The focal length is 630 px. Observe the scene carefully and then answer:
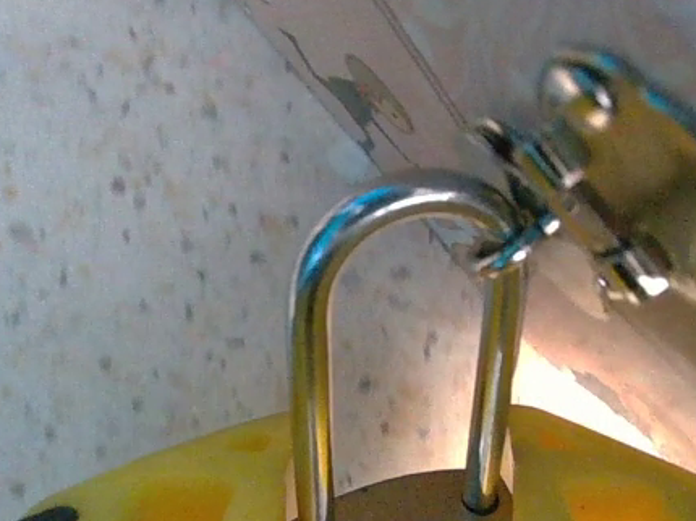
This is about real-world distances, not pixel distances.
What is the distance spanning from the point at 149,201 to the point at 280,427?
0.048 metres

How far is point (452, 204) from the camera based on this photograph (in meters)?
0.060

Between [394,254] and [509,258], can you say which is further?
[394,254]

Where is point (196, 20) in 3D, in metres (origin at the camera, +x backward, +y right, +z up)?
(-0.111, -0.027, 0.043)

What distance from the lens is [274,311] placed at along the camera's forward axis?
0.113 m

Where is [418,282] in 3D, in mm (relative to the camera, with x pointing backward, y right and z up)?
(-116, 13, -4)

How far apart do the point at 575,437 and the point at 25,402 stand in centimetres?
8.6

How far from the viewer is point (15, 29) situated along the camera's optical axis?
0.351 feet

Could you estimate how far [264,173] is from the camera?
11.3cm

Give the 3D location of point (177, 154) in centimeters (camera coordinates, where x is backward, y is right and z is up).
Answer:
(-11.1, -3.0, 1.9)

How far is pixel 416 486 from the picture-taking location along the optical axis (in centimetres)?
8.4

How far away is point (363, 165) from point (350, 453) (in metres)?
0.052

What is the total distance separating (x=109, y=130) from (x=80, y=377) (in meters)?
0.042

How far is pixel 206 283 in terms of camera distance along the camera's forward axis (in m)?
0.111

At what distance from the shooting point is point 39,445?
10.8cm

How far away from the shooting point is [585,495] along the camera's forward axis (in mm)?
70

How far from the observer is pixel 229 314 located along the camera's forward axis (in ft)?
0.367

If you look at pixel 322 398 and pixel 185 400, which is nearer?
pixel 322 398

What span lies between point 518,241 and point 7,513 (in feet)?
0.314

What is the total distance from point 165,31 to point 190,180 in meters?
0.027

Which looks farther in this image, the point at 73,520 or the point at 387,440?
the point at 387,440
